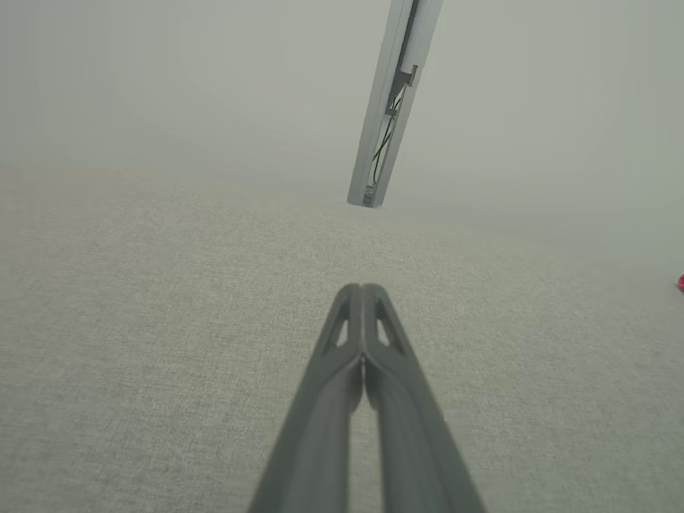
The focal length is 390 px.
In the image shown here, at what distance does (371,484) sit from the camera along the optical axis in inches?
7.10

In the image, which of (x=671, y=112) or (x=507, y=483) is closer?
(x=507, y=483)

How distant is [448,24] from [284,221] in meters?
0.48

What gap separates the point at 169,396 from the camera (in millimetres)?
198

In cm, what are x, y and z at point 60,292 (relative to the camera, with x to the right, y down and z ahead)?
(-17.2, 2.2, 24.5)

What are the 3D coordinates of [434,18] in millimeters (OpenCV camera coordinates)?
(150, -384, 619)

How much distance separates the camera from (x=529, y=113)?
686mm

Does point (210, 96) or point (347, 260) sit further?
point (210, 96)

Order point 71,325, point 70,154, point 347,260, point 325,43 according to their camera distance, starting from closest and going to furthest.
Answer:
point 71,325 → point 347,260 → point 325,43 → point 70,154

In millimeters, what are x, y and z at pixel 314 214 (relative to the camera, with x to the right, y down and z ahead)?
(-27, -44, 414)

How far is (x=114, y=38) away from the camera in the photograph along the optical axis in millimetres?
635

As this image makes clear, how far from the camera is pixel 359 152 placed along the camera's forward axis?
2.398 ft

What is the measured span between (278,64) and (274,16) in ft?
0.22

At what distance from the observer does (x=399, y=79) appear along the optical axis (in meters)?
0.67

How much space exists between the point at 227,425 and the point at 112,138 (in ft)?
2.31

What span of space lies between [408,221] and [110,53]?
0.57m

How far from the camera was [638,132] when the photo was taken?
0.69 meters

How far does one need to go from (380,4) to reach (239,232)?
47.6cm

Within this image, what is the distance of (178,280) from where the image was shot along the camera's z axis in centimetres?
27.2

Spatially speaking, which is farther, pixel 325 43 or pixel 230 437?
pixel 325 43

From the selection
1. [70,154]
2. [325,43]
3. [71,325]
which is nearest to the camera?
[71,325]

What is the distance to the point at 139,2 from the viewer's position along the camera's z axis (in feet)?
2.00

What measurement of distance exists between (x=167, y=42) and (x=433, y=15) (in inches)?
16.83
